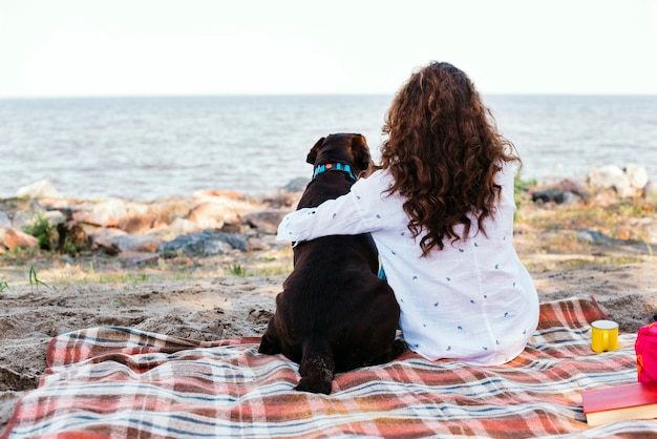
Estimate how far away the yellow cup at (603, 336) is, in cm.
423.4
